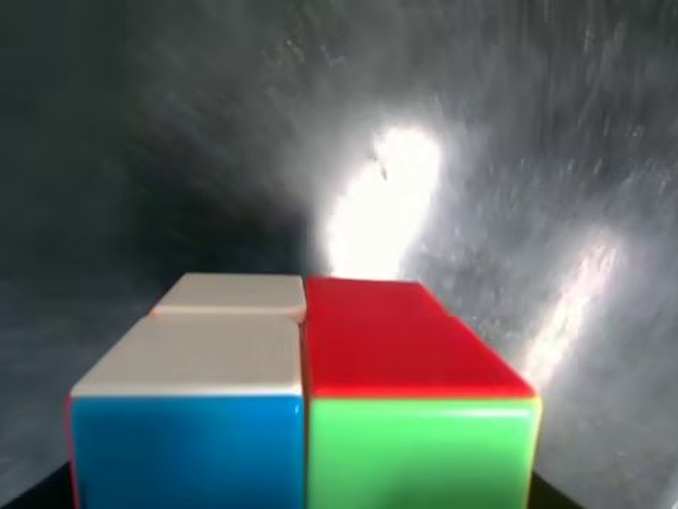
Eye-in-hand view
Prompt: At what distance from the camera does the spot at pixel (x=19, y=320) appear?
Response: The camera is 129 millimetres from the spot at pixel (x=19, y=320).

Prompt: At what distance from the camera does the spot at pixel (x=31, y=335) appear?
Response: The camera is 131 millimetres from the spot at pixel (x=31, y=335).

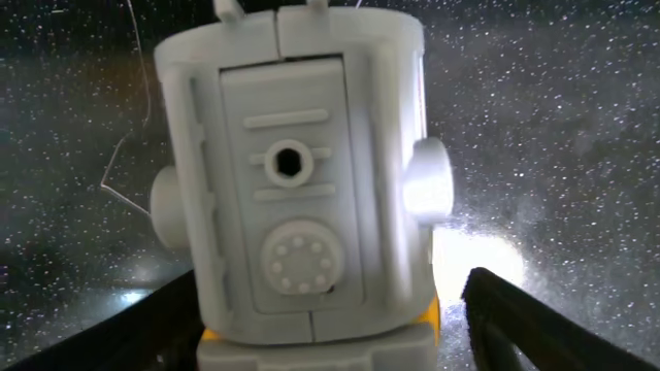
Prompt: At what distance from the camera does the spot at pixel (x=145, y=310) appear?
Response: The camera is 65 millimetres from the spot at pixel (x=145, y=310).

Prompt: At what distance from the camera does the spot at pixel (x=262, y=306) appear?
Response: The camera is 67 millimetres from the spot at pixel (x=262, y=306).

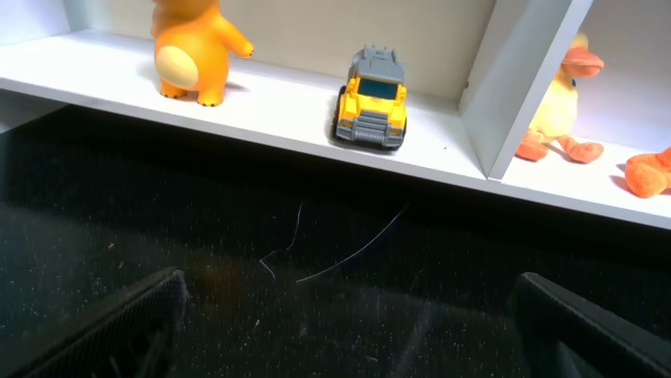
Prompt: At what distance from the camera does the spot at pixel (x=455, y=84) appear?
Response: The camera is 429 millimetres from the spot at pixel (x=455, y=84).

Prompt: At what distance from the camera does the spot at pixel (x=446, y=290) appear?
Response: The camera is 298 millimetres from the spot at pixel (x=446, y=290).

